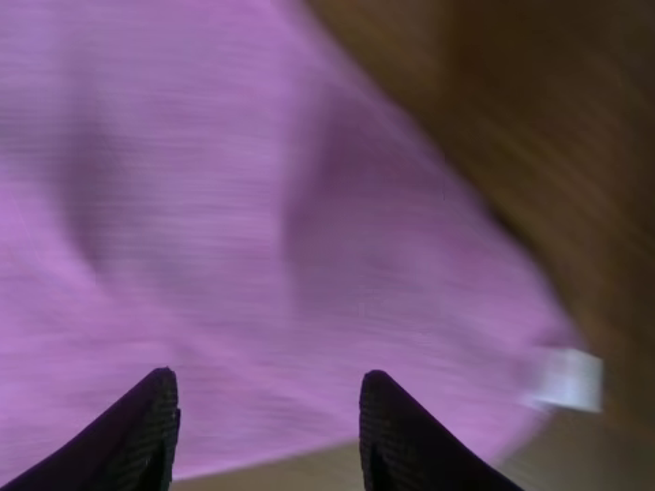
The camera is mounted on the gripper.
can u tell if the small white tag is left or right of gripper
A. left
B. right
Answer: B
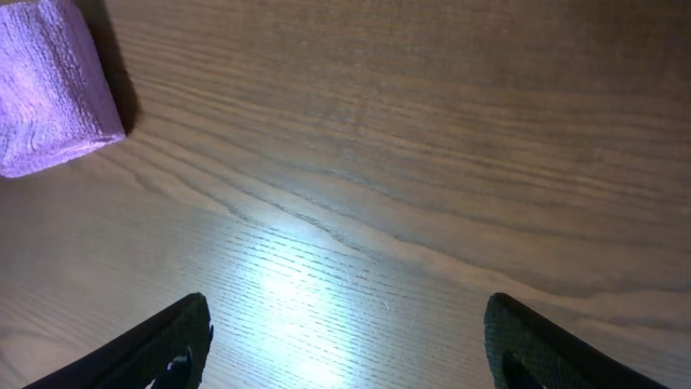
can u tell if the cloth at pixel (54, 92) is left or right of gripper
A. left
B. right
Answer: A
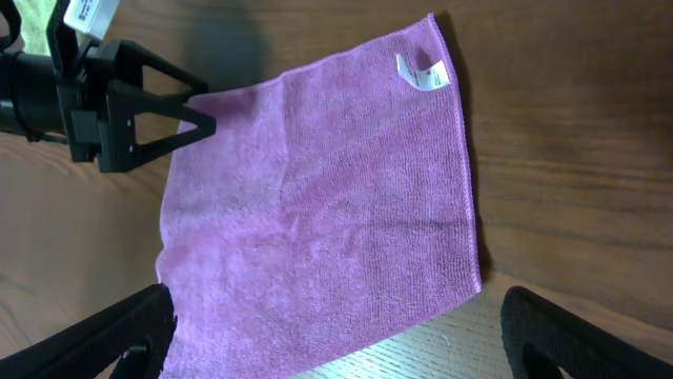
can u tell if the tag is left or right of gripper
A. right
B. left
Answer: A
